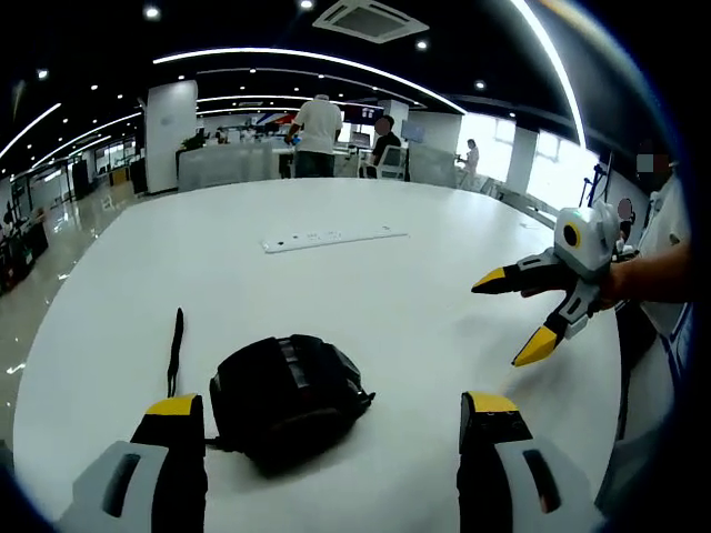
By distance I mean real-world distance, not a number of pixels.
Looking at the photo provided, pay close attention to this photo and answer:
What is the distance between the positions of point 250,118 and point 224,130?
0.996m

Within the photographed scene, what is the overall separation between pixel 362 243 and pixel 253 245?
0.191 metres

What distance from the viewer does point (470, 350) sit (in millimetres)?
229

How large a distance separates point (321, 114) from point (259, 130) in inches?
125.33

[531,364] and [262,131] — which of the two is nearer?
[531,364]

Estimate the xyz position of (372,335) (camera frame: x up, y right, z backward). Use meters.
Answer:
(-0.056, 0.030, -0.239)

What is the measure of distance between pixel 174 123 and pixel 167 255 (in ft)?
17.592

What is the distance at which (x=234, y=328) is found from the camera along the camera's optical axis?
22.3 cm

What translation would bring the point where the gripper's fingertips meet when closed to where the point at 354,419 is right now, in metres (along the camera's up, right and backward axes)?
(-0.040, 0.005, -0.033)

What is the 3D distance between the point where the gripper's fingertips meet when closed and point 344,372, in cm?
1.1

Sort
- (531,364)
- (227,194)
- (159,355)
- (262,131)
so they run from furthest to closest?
(262,131) > (227,194) > (531,364) > (159,355)

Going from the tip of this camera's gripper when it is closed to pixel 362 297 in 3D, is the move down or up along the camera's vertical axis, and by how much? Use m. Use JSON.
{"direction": "up", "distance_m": 0.040}

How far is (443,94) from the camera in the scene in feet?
13.668

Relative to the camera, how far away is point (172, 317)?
21.8 centimetres

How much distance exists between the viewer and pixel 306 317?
0.251m

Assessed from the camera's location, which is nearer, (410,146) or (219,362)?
(219,362)

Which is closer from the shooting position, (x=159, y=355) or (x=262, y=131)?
(x=159, y=355)

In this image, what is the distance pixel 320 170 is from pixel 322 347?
310.7 centimetres

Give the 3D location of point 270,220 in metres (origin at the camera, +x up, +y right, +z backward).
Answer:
(0.132, -0.155, -0.473)

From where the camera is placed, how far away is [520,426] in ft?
0.198

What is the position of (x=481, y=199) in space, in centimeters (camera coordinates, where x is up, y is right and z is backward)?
(51.4, 85.5, -121.1)

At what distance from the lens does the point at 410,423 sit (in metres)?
0.159

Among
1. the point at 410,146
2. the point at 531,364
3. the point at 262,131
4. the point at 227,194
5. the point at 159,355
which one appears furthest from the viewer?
the point at 262,131

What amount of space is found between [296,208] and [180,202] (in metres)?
0.394

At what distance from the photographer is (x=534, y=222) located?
42.38 inches

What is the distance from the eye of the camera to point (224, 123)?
179.94 inches

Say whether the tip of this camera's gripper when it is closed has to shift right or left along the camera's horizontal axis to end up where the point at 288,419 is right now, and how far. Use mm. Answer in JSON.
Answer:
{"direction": "left", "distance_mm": 30}
